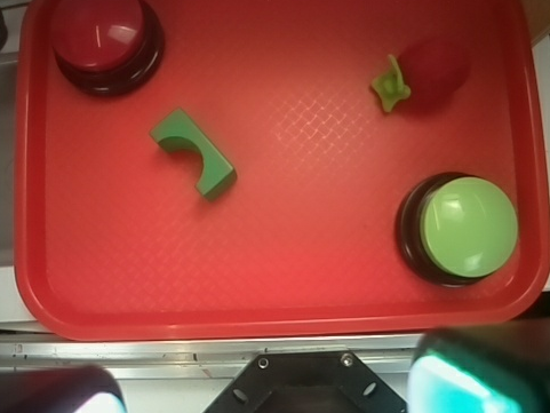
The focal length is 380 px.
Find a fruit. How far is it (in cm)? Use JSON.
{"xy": [429, 70], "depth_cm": 27.3}
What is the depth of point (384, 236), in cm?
29.7
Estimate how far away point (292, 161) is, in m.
0.298
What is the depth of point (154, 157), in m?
0.297
